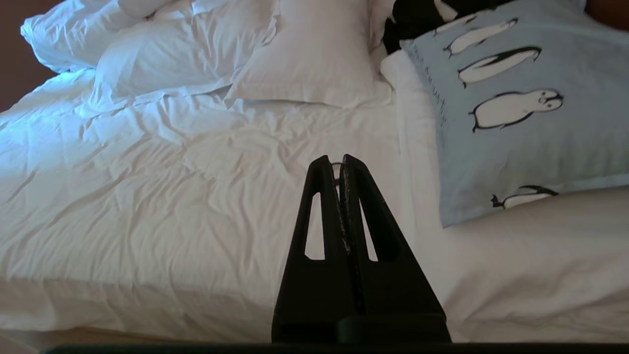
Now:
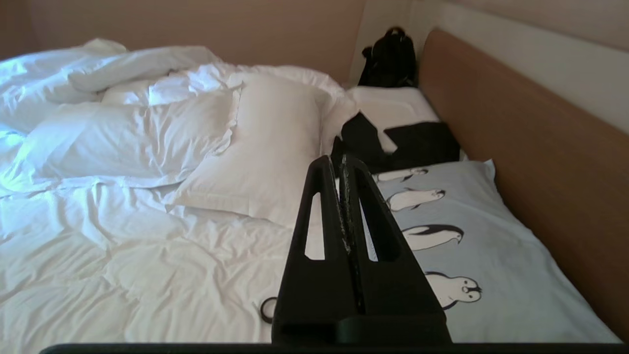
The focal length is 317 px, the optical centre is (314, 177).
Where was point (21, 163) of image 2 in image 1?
[100, 86]
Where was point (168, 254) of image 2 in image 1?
[234, 141]
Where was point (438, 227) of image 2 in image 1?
[509, 53]
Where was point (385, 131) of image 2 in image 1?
[442, 0]
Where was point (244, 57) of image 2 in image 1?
out of view
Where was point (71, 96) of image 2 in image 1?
[125, 21]
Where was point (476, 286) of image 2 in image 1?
[557, 94]
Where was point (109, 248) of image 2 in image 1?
[184, 143]
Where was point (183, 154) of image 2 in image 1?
[233, 53]
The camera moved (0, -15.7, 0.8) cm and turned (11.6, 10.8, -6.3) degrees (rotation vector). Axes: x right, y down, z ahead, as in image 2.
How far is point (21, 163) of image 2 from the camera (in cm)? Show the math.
Same point in image 1: (100, 86)
Lens distortion: small
Without the rotation = (100, 86) rotated by (-11.6, -10.8, 6.3) degrees = (23, 115)
Shift in y = 115 - 163 = -48 px
Pixels from centre = 115 - 177 = -62 px
Depth = (focal length * move down - pixels from centre * move ahead) / shift = (317 * (-15.7) - (-62) * 0.8) / (-48) = (-4976.9 - (-49.6)) / (-48) = -4927.3 / (-48) = 102.7 cm
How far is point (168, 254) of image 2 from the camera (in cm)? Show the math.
Same point in image 1: (234, 141)
Lens distortion: small
Without the rotation = (234, 141) rotated by (-11.6, -10.8, 6.3) degrees = (168, 193)
Shift in y = 193 - 254 = -61 px
Pixels from centre = 193 - 177 = 16 px
Depth = (focal length * move down - pixels from centre * move ahead) / shift = (317 * (-15.7) - 16 * 0.8) / (-61) = (-4976.9 - 12.8) / (-61) = -4989.7 / (-61) = 81.8 cm
